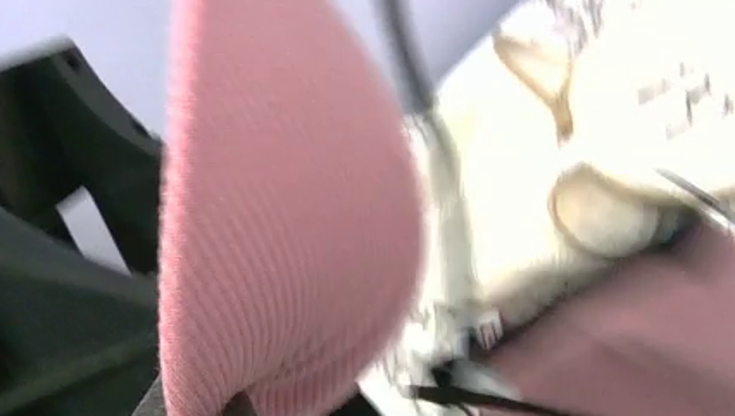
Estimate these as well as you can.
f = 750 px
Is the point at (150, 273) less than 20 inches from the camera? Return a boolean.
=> True
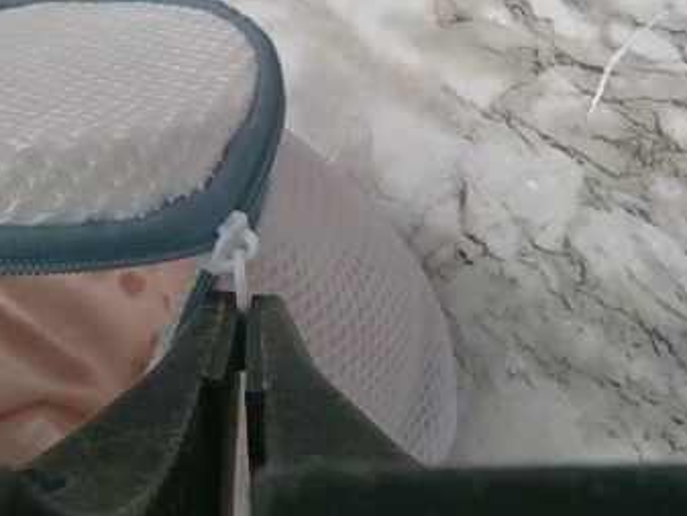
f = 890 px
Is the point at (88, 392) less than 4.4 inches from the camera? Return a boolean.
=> False
